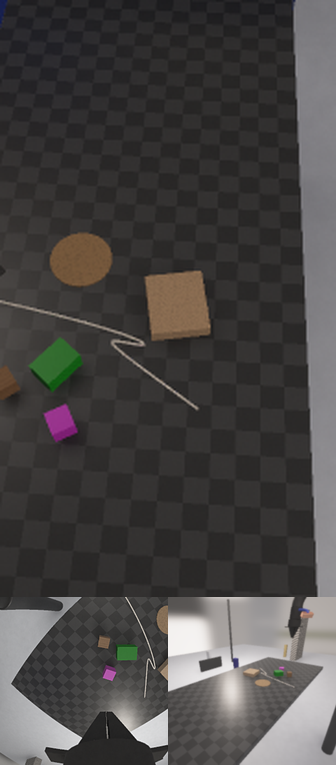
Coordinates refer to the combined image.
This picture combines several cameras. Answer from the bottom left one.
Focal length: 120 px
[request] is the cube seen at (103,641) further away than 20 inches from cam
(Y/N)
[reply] N.
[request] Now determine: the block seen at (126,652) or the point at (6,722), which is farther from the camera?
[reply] The point at (6,722).
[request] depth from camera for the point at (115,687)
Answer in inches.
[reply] 17.9 inches.
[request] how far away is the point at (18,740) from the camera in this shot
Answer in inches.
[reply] 81.2 inches.
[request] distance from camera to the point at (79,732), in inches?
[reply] 24.2 inches.
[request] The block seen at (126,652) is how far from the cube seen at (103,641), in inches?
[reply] 3.0 inches.
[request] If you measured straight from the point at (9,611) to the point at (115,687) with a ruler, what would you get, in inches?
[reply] 47.2 inches.
